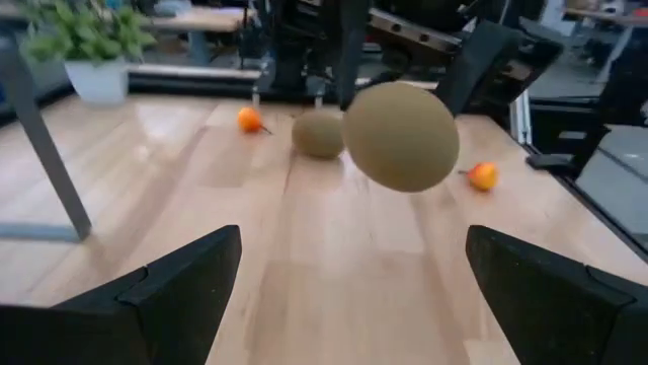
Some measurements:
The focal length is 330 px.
* **point x=325, y=326 depth value:** 223 mm.
* **3D dist point x=599, y=209 to point x=325, y=326:** 344 mm.
* **point x=552, y=169 → point x=310, y=88 length:** 390 mm.
* **camera range to point x=141, y=271:** 72 mm.
* **point x=552, y=169 minus point x=418, y=122 depth:** 282 mm.
* **dist point x=542, y=37 to point x=141, y=271:** 241 mm.
* **point x=542, y=37 depth (from camera):** 199 mm.
* **point x=599, y=209 camera range:** 363 mm.
